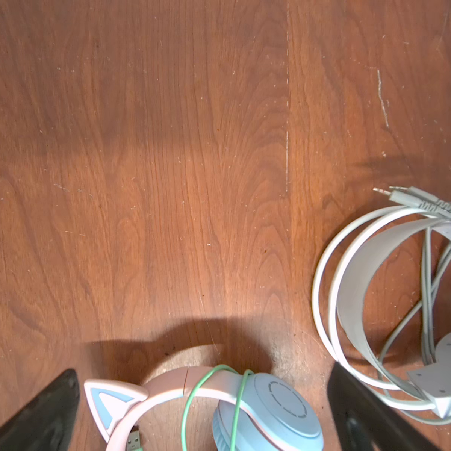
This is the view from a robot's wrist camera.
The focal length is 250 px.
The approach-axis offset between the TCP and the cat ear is 68mm.
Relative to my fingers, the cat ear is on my left.
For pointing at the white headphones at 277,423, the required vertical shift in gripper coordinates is down.
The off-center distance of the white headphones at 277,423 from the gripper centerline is 53mm to the right.
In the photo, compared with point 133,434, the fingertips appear higher.
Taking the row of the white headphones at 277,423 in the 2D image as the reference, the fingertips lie above it.
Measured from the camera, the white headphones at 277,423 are 182mm away.
